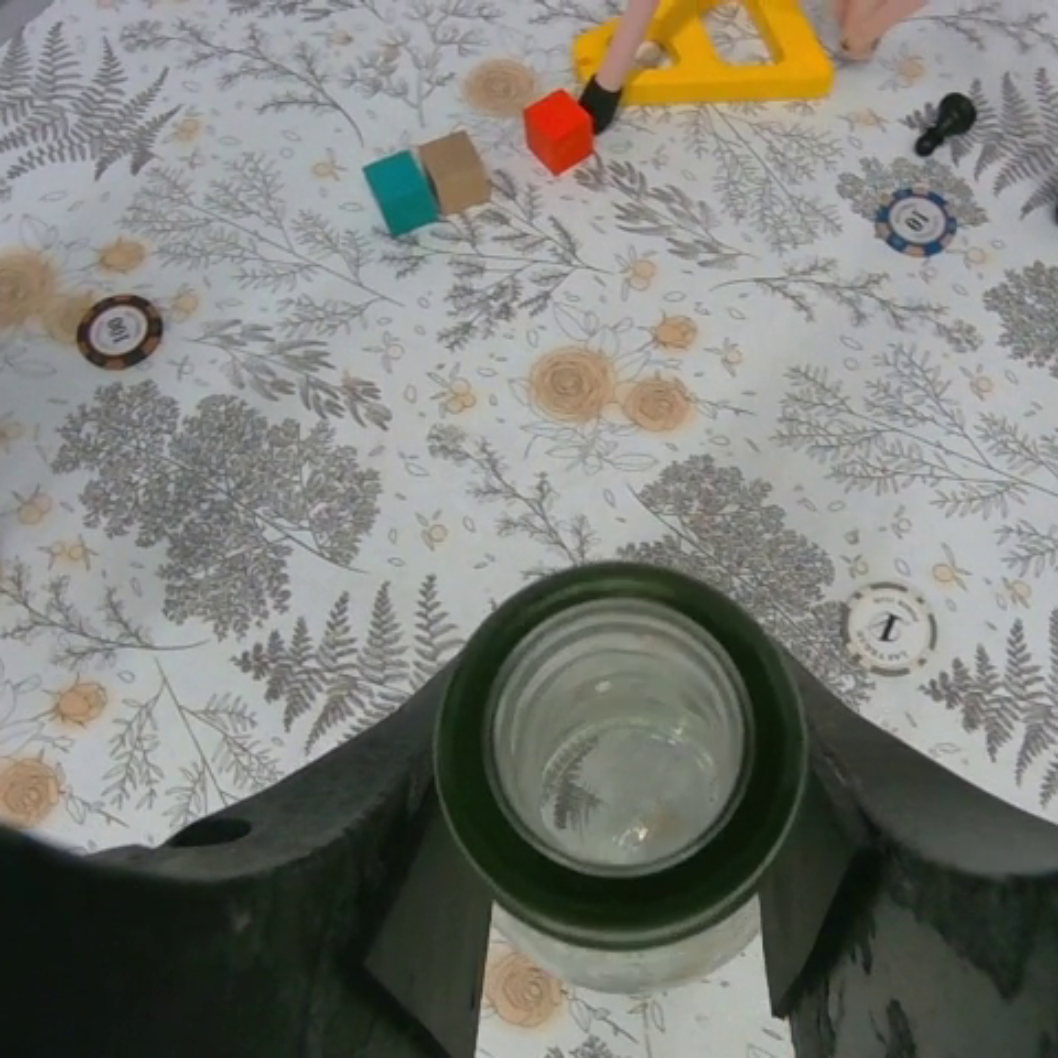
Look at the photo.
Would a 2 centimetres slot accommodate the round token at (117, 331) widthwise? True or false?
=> False
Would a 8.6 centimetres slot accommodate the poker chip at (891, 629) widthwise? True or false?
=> True
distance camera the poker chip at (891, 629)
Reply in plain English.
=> In this image, the depth of the poker chip at (891, 629) is roughly 40.2 centimetres.
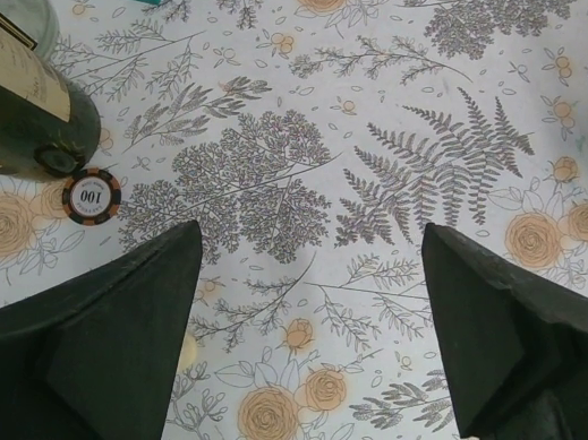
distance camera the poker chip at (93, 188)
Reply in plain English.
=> In this image, the depth of the poker chip at (93, 188) is roughly 33.2 centimetres.
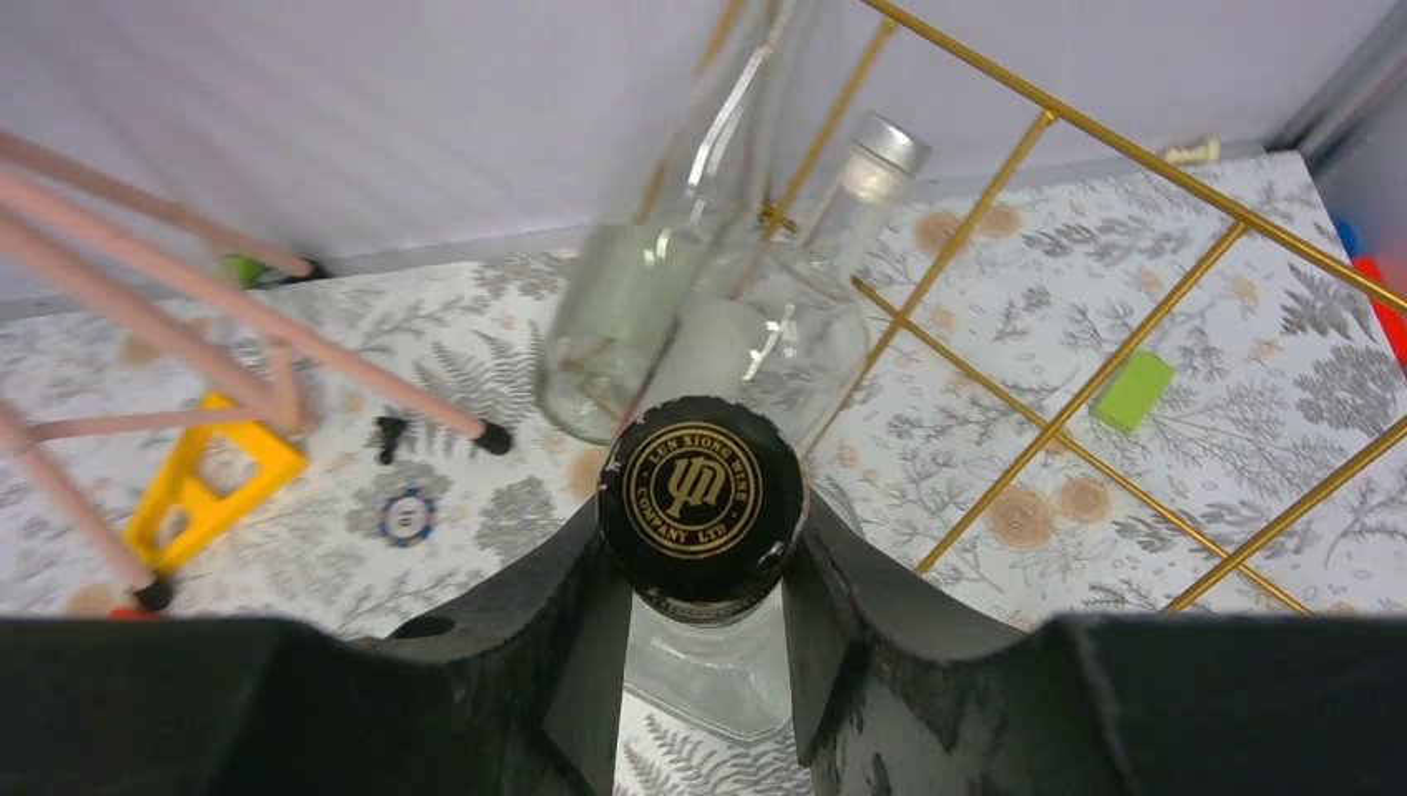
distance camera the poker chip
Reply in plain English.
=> In this image, the depth of the poker chip is roughly 47.6 centimetres.
